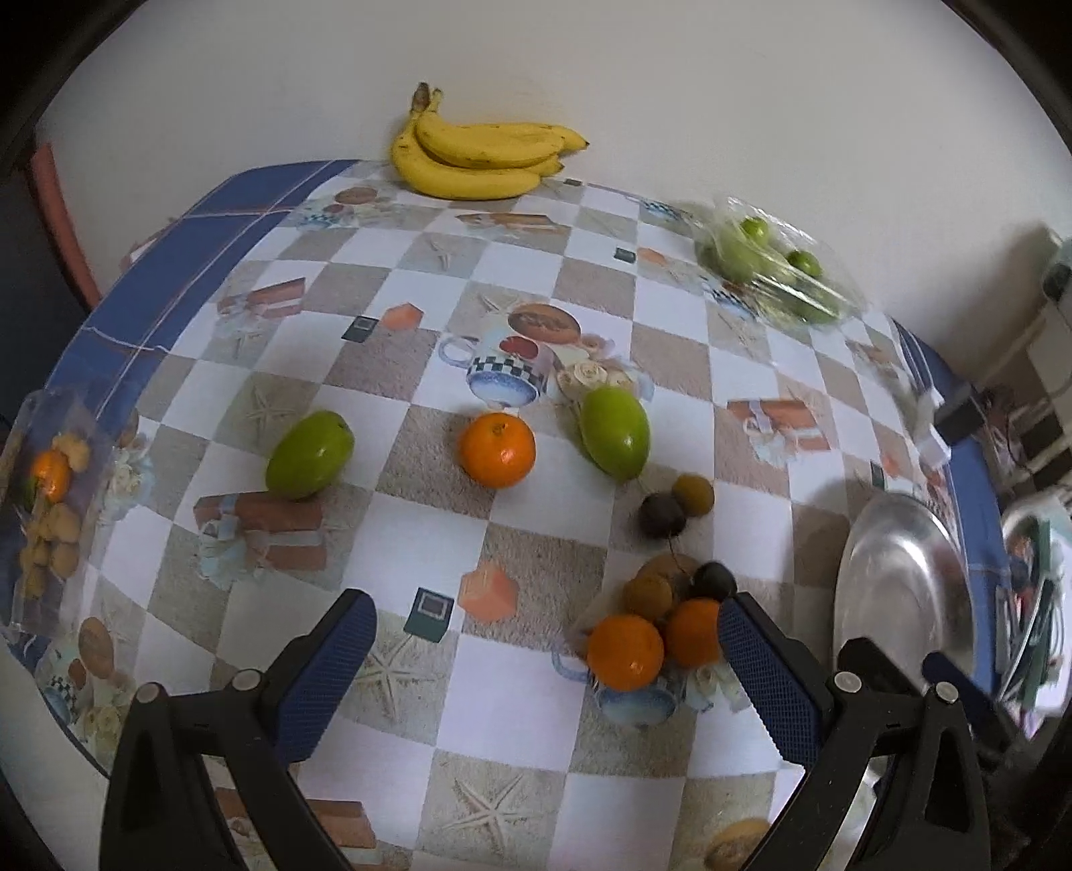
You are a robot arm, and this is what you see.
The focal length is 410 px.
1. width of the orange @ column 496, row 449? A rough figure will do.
It measures about 4 cm.
